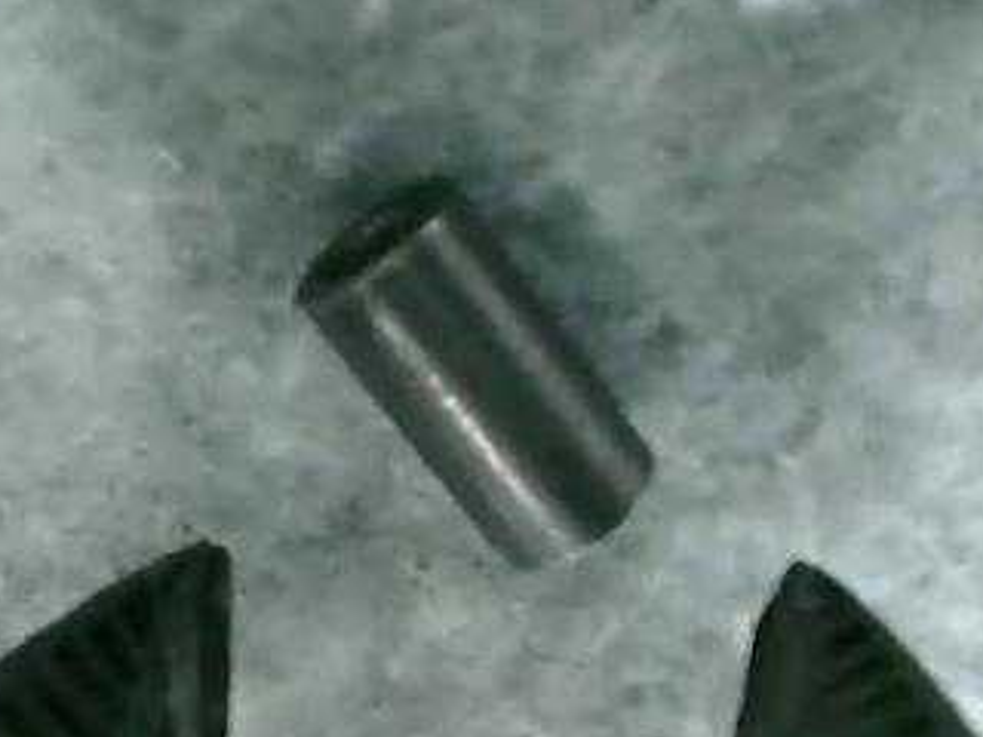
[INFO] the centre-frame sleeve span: 1.5 in
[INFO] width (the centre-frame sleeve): 0.8 in
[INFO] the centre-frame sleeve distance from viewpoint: 5.2 in
